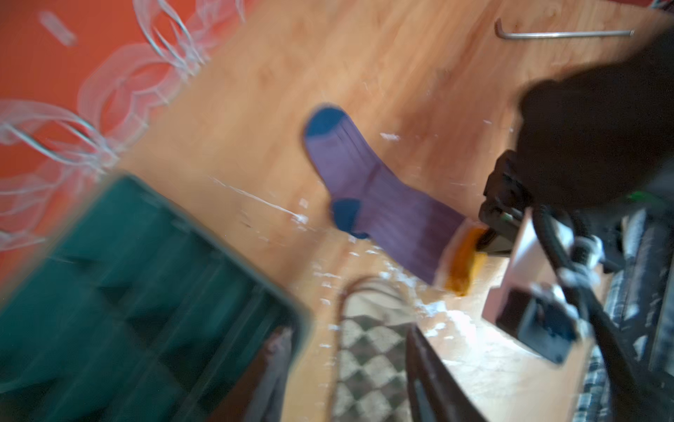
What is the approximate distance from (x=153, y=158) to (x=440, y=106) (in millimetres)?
477

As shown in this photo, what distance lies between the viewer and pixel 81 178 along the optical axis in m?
0.415

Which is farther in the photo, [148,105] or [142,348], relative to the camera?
[148,105]

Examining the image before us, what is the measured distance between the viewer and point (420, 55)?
1.314 feet

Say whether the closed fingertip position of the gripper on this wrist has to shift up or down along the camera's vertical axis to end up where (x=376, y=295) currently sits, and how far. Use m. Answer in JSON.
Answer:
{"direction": "down", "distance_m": 0.043}

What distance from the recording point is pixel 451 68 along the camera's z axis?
38.3cm

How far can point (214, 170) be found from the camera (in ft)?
1.231

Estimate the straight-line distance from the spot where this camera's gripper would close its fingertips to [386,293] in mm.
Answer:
181

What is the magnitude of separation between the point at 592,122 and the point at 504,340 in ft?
0.796

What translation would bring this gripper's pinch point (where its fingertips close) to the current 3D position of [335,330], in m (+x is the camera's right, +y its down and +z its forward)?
(-0.008, 0.089, 0.184)

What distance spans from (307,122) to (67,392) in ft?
1.343

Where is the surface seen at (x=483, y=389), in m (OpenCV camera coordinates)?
(0.145, 0.178, 0.242)

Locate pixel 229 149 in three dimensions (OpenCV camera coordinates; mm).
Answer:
(-185, -83, 386)

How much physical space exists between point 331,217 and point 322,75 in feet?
0.801

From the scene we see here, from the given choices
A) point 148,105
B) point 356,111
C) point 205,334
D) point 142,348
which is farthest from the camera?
point 148,105

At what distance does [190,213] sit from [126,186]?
8.0 cm

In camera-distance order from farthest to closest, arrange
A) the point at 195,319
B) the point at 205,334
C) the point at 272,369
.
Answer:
the point at 205,334 > the point at 195,319 > the point at 272,369

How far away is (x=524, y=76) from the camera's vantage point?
1.179ft

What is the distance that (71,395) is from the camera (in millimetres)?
250

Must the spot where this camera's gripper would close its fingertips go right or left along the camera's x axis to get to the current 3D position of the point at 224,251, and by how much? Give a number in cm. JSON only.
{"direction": "left", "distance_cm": 11.9}

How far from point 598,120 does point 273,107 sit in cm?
40.0

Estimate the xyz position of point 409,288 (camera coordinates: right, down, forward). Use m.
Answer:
(0.080, 0.096, 0.283)

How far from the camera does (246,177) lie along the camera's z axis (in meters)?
0.363

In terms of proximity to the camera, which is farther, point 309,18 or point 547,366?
point 309,18

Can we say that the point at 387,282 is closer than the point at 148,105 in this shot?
Yes

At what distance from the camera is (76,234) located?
283 millimetres

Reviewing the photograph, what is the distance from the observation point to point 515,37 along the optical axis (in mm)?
383
